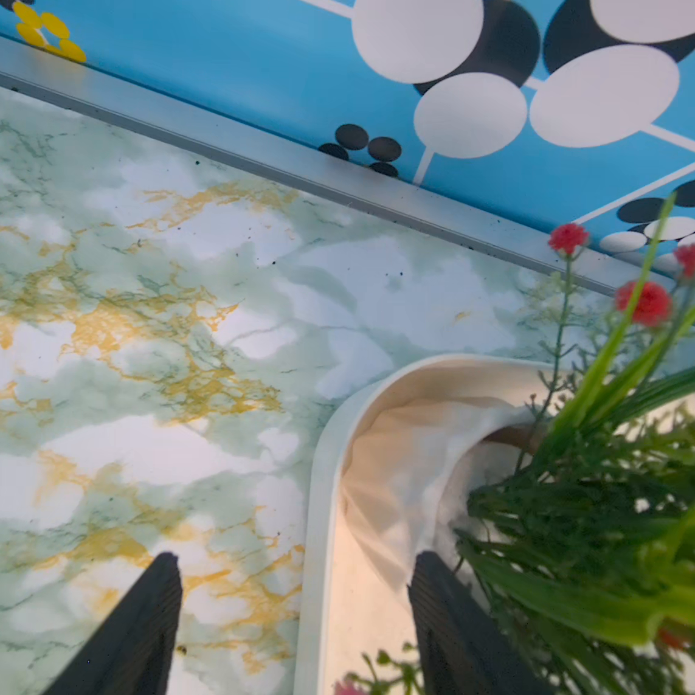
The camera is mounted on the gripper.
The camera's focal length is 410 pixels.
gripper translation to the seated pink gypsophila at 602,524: Right by 8 centimetres, then up by 0 centimetres, then forward by 1 centimetre.
